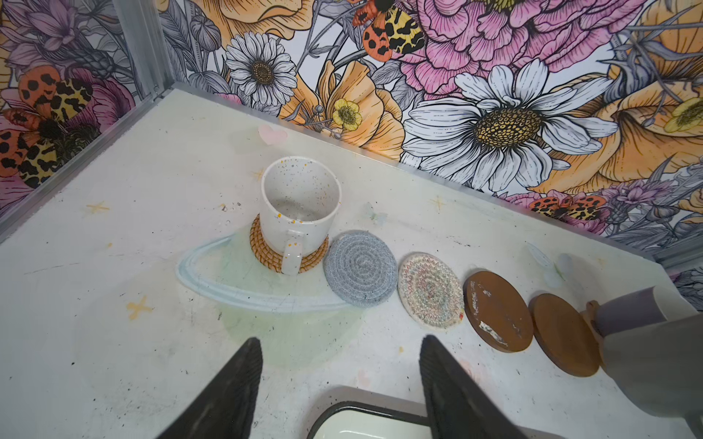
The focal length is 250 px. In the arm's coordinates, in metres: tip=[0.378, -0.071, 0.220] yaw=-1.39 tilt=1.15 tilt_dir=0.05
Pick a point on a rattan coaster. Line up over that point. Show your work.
Rattan coaster: at (262, 247)
Where the gripper would land: (283, 395)
Gap right in the image ≈ -0.048 m
Gap up in the image ≈ 0.148 m
Image right, in the arm's axes = (cos(yaw), sin(yaw)) = (cos(-1.39), sin(-1.39)) = (0.180, -0.984)
Image up, in the arm's axes = (-sin(yaw), cos(yaw)) = (0.984, 0.180)
Move = gap right × image right + gap up × image up = -0.048 × (0.180, -0.984) + 0.148 × (0.984, 0.180) = (0.137, 0.074) m
New position = tip + move = (0.378, -0.071) + (0.137, 0.074) = (0.515, 0.003) m
Distance to move = √(0.137² + 0.074²) = 0.156 m
Lined up to begin with (within 0.02 m)? 0.156 ≥ 0.02, so no
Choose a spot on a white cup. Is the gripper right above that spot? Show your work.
White cup: at (300, 201)
Where the gripper would land: (283, 395)
Gap right in the image ≈ -0.007 m, ignoring height (the point only appears right of the landing spot because of the viewpoint)
Gap up in the image ≈ 0.211 m
Image right, in the arm's axes = (cos(yaw), sin(yaw)) = (cos(-1.39), sin(-1.39)) = (0.180, -0.984)
Image up, in the arm's axes = (-sin(yaw), cos(yaw)) = (0.984, 0.180)
Move = gap right × image right + gap up × image up = -0.007 × (0.180, -0.984) + 0.211 × (0.984, 0.180) = (0.206, 0.045) m
New position = tip + move = (0.378, -0.071) + (0.206, 0.045) = (0.584, -0.026) m
Distance to move = √(0.206² + 0.045²) = 0.211 m
Lined up (within 0.02 m)? 0.211 ≥ 0.02, so no
